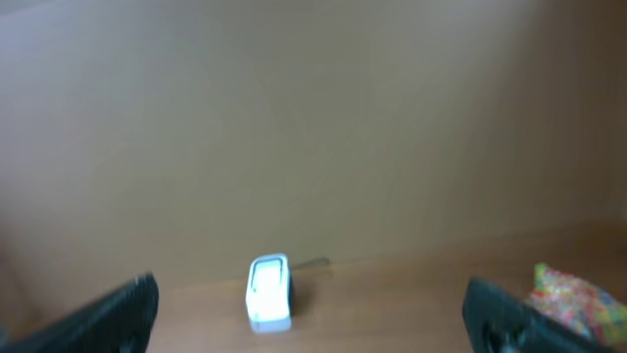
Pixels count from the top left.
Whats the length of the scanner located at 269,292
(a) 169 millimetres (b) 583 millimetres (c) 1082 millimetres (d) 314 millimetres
(a) 169 millimetres
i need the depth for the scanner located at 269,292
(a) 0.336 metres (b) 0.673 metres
(b) 0.673 metres
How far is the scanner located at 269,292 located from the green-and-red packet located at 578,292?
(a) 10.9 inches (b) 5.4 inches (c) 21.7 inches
(c) 21.7 inches
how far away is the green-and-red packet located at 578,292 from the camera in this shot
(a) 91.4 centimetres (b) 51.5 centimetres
(b) 51.5 centimetres
